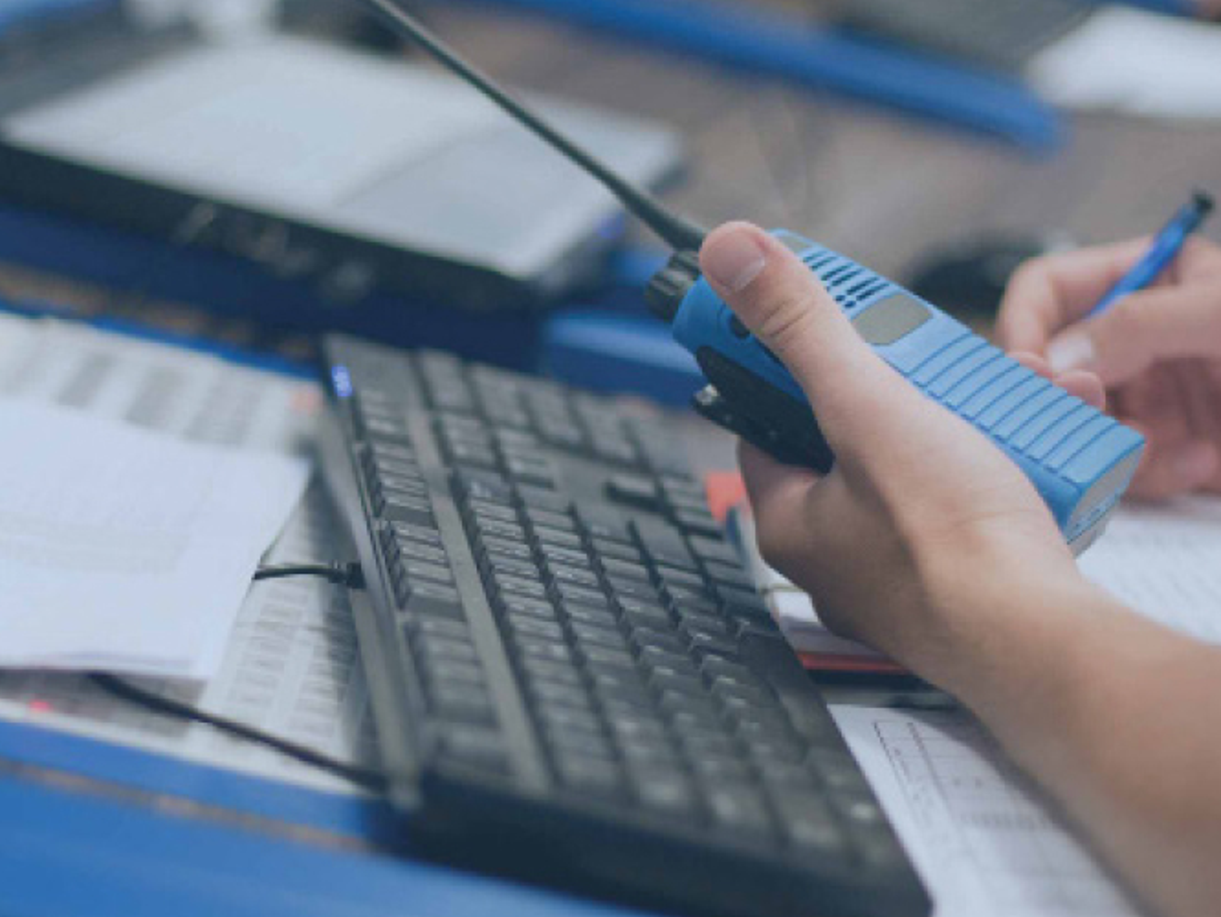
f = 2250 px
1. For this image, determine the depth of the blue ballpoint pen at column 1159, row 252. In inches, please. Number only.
32.5
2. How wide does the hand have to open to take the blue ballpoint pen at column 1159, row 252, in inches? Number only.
0.4
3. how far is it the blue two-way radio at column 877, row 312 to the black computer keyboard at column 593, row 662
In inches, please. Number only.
6.2
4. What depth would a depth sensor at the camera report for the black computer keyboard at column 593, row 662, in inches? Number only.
25.4
